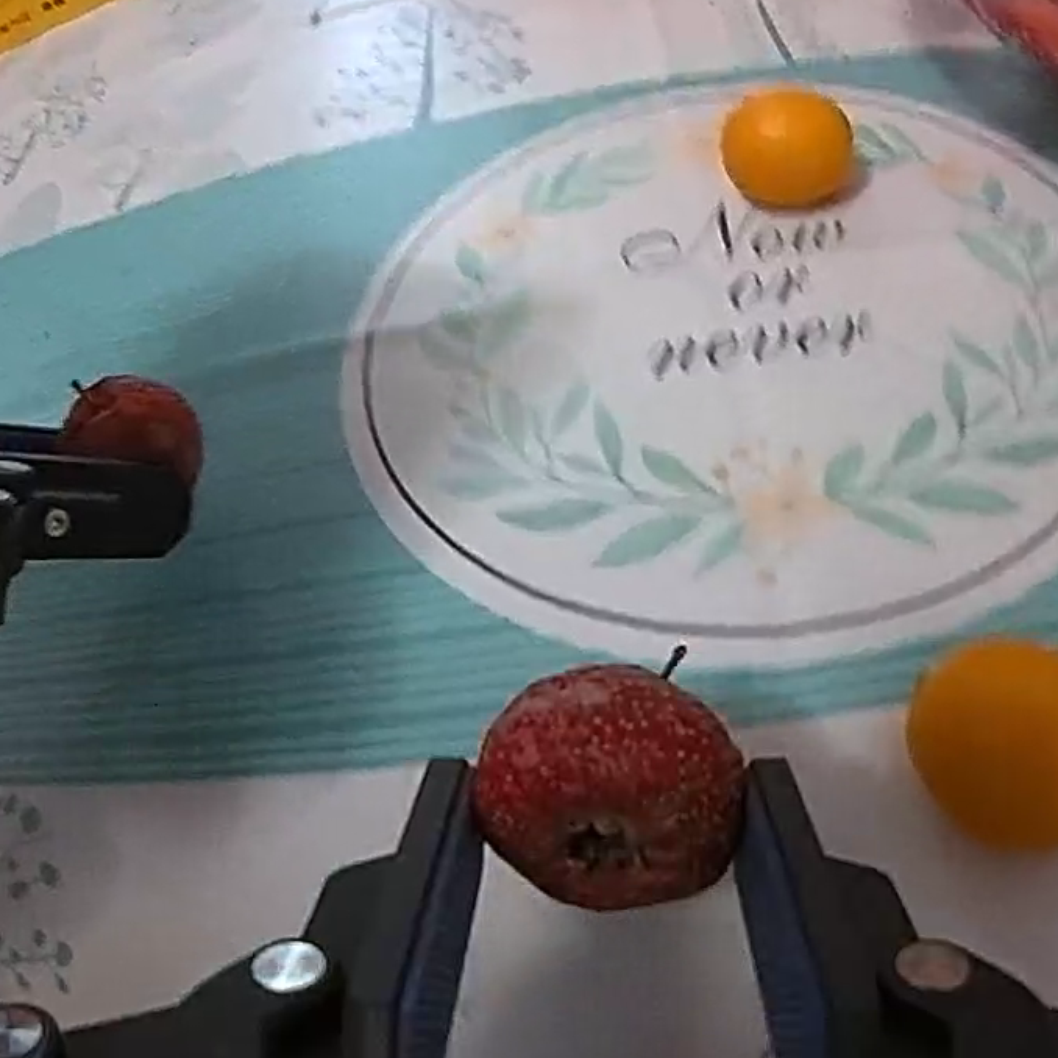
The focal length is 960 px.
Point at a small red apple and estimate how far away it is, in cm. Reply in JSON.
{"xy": [606, 782], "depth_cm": 10.4}
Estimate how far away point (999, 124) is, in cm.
25.5
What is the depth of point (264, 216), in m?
0.291
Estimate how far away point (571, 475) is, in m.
0.201
